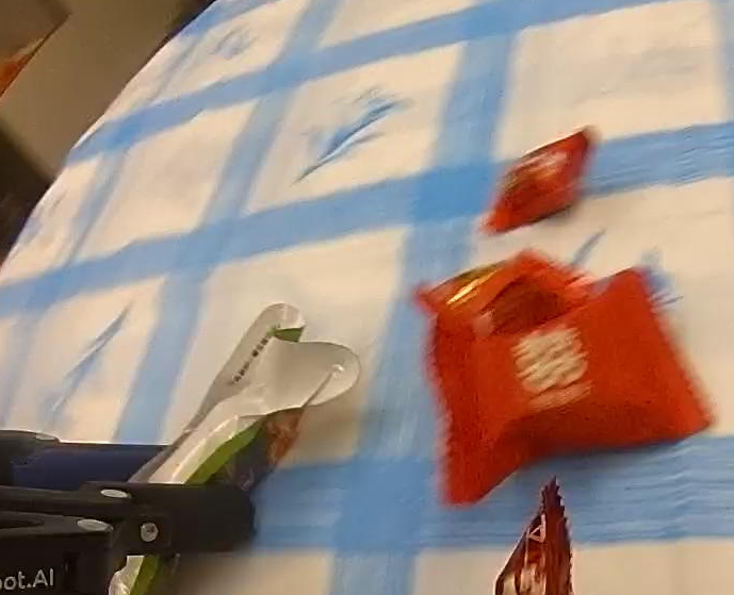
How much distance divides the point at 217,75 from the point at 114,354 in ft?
0.65

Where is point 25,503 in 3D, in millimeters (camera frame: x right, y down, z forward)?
(-80, 43, 167)

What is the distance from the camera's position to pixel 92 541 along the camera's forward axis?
16.4cm

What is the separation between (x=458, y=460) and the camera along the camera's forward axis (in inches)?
7.49

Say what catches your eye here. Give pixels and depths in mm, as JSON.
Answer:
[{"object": "small red candy", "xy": [536, 590], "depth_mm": 124}, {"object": "pouch", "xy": [284, 376], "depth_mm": 231}]

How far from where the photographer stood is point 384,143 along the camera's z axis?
1.068 feet

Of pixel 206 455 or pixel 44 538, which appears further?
pixel 206 455

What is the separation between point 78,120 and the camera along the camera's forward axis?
216.4cm

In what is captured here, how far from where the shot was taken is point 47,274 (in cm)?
40.5

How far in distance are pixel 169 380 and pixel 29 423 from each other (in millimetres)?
87

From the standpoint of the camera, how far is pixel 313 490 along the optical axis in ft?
0.76

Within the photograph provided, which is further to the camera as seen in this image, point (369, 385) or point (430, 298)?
point (369, 385)

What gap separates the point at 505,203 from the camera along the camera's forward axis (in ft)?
0.84

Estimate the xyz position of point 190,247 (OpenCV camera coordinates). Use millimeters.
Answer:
(-78, -23, 346)

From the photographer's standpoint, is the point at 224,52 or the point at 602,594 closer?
the point at 602,594

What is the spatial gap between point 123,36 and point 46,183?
543 mm

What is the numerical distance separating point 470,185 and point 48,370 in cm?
20.6

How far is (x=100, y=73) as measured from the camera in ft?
7.31
